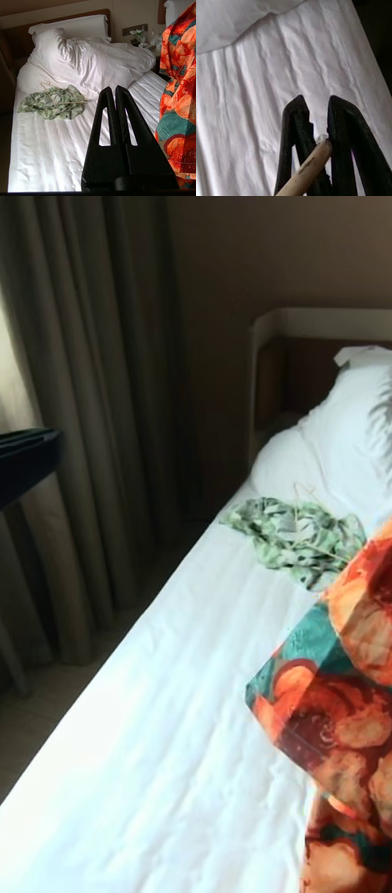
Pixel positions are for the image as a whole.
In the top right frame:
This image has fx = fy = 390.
The depth at the spot at pixel (365, 62) is 101.1 cm.
The straight-line distance between the spot at pixel (387, 41) and the spot at pixel (365, 62) is 54.9 cm.
The estimated depth of the spot at pixel (200, 20) from the camera is 91.5 cm.
In camera coordinates, the spot at pixel (310, 27) has a depth of 105.0 cm.
The estimated depth of the spot at pixel (259, 9) from the camera is 98.0 cm.
The camera sees the spot at pixel (380, 97) at a depth of 95.5 cm.
In the real scene, the spot at pixel (259, 9) and the spot at pixel (310, 27) are separated by 15.0 cm, point to point.
